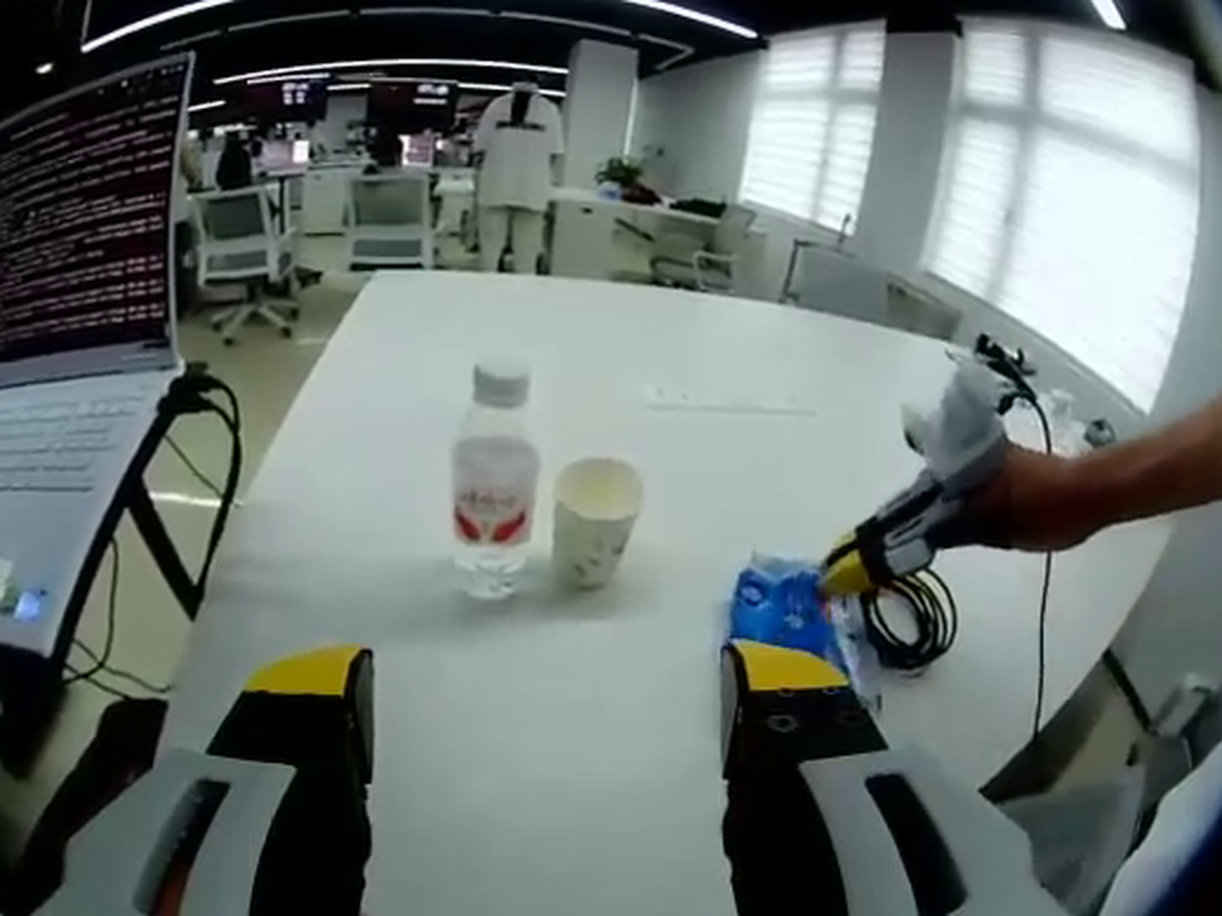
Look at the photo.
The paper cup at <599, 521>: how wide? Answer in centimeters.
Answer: 5.6 centimeters
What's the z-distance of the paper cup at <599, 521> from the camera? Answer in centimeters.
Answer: 32.8 centimeters
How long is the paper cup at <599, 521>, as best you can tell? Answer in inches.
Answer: 3.9 inches
